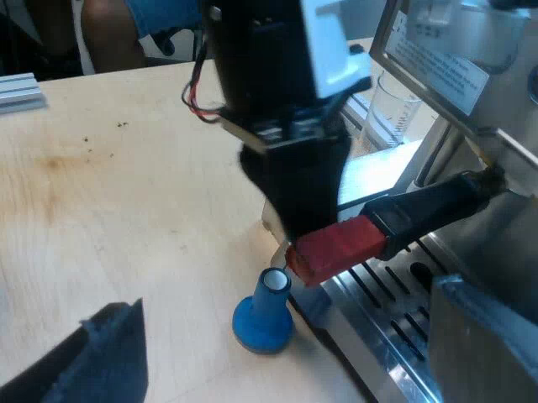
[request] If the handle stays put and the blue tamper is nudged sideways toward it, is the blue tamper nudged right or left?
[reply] right
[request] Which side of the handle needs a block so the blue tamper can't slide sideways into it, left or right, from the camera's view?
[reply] left
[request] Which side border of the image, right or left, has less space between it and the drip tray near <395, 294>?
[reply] right
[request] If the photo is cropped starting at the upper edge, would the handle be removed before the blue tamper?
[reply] yes
